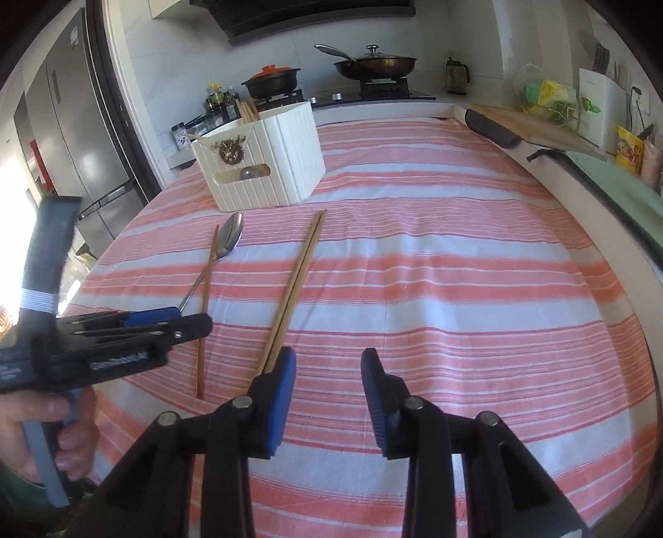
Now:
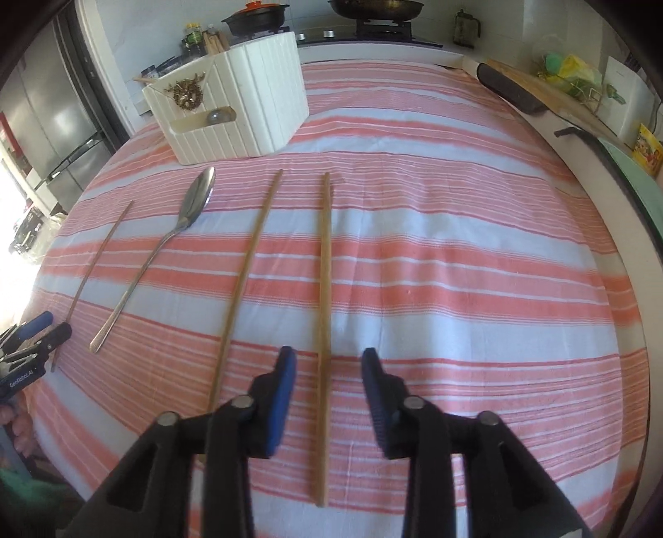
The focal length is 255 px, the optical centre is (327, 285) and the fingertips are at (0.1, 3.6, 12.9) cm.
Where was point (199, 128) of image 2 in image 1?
[239, 180]
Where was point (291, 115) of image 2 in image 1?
[312, 172]
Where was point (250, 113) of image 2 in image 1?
[282, 170]
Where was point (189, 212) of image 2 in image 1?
[226, 246]
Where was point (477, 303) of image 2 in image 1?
[459, 292]
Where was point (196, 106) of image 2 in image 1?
[237, 162]
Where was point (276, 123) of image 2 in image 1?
[301, 179]
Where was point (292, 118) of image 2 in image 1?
[313, 174]
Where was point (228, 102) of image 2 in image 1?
[264, 160]
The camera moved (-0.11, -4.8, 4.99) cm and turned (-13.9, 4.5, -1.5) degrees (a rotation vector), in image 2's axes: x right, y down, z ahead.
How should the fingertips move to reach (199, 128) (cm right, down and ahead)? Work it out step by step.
Match in image 1: (239, 180)
Lens distortion: too large to triangulate
Depth ≈ 20.8 cm
Right of the camera ≈ -13.6 cm
Down from the camera ≈ -16.9 cm
Offset = (right, down, depth) - fingertips = (-13.6, -16.9, 20.8) - (0.1, 3.6, 12.9) = (-13.7, -20.5, 7.9) cm
Would the fingertips close on that exact spot? no
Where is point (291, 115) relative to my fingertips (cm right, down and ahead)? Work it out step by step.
Match in image 1: (312, 172)
Lens distortion: too large to triangulate
Depth ≈ 23.4 cm
Right of the camera ≈ -3.9 cm
Down from the camera ≈ -18.9 cm
Offset = (right, down, depth) - fingertips = (-3.9, -18.9, 23.4) - (0.1, 3.6, 12.9) = (-4.0, -22.5, 10.5) cm
Would the fingertips close on that exact spot? no
